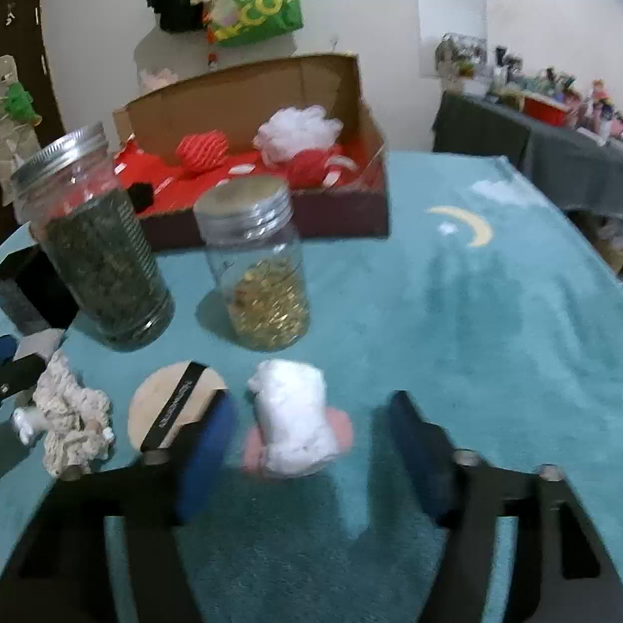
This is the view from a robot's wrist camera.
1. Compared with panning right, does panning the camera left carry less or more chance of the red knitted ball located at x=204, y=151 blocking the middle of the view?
More
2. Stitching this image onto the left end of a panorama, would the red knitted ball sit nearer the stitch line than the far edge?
No
